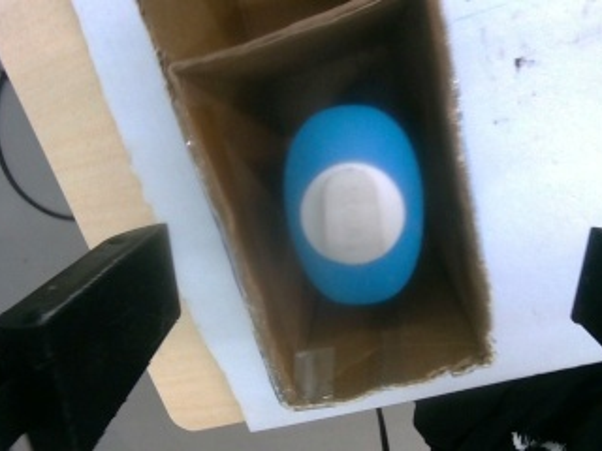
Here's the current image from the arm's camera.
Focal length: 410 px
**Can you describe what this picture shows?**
A blue oval object with a white circle sits inside an open cardboard box on a white-covered wooden table, with black gripper parts at the sides.

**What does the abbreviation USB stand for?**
Universal Serial Bus

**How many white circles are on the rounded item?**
Just one

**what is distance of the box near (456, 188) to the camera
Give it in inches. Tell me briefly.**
The box near (456, 188) sits about 6 in away.

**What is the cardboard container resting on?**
The cardboard container is resting on a white sheet on a table.

